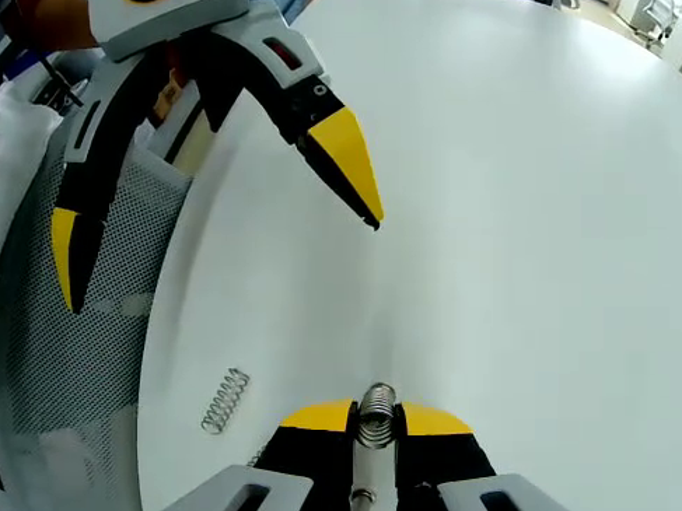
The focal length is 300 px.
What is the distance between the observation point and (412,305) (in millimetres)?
182

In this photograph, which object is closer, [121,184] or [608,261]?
[608,261]

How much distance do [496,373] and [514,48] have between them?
0.373m

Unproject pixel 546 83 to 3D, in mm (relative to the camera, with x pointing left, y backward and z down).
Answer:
(-224, -231, -197)

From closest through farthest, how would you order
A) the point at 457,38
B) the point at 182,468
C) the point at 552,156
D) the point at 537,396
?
the point at 537,396
the point at 182,468
the point at 552,156
the point at 457,38

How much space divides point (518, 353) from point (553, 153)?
17.6 cm

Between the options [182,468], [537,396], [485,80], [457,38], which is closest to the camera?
[537,396]

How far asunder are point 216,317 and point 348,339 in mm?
100

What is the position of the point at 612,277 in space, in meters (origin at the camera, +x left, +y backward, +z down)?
(-0.206, -0.156, 0.016)

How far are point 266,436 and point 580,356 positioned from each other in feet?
0.725

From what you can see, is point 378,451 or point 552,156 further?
point 552,156

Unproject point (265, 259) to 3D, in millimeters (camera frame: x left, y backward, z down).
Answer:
(55, -212, 3)

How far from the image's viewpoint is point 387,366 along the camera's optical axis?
0.172 metres

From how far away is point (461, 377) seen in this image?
0.527ft

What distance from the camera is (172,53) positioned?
4.17 inches

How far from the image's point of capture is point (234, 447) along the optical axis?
0.554ft

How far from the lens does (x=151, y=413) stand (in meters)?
0.187

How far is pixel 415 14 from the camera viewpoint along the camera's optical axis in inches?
12.28

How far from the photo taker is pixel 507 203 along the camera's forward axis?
0.193 metres

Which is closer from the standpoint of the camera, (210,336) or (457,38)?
(210,336)

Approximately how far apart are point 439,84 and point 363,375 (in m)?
0.267

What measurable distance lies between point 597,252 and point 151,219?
38.1 cm

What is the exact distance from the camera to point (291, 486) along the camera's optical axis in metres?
0.049
